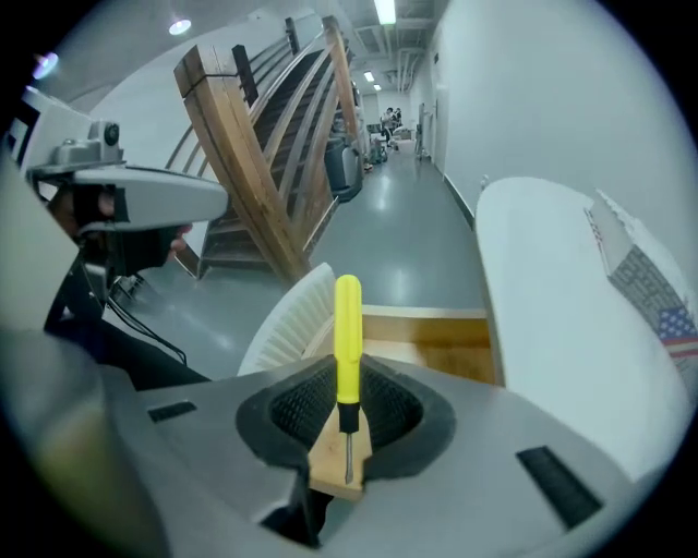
the screwdriver located at 348,332 depth value: 108 mm
the spot at pixel 411,201 rearward offset from the spot at pixel 445,359: 1352 mm
the drawer located at 436,340 observed depth: 247 mm
